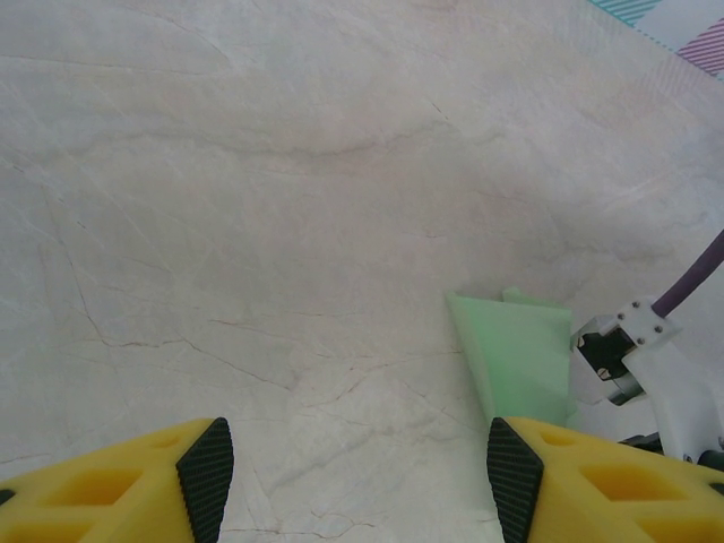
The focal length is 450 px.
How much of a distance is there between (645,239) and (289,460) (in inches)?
15.17

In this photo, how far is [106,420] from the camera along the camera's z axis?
0.648 ft

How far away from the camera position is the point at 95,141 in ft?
0.767

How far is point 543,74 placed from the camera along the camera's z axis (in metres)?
0.432

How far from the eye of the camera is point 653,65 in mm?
542

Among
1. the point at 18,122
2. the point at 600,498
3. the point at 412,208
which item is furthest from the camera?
the point at 412,208

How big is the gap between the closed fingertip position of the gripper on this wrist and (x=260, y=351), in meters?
0.152

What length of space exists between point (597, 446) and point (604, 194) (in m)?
0.402

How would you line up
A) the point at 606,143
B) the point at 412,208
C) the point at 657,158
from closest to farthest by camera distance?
the point at 412,208 < the point at 606,143 < the point at 657,158

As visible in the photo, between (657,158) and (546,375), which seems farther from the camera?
(657,158)

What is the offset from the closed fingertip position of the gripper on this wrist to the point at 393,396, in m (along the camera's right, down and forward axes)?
(0.021, 0.037, 0.167)

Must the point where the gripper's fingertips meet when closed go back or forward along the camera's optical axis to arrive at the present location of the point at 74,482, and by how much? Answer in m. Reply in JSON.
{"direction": "back", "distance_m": 0.027}

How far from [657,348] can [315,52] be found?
284mm

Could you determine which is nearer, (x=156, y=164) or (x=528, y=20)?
(x=156, y=164)

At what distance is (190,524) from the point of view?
0.072m

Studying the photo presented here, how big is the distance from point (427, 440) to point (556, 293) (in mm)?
163

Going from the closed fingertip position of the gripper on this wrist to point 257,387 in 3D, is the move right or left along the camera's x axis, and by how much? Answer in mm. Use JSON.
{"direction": "left", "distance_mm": 51}

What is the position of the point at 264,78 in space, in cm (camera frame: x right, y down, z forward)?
(-6.0, -12.8, 29.2)

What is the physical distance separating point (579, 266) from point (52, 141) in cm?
37.3

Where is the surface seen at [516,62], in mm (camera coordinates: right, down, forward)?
(153, -200, 419)

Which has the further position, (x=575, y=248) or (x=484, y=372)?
(x=575, y=248)

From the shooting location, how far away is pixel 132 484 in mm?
66

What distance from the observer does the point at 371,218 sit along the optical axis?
293 mm

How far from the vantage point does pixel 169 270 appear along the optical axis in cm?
22.9

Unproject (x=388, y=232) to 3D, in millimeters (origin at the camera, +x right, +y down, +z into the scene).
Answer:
(22, -27, 295)

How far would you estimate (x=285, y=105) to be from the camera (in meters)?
0.293

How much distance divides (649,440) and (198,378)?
23.6cm
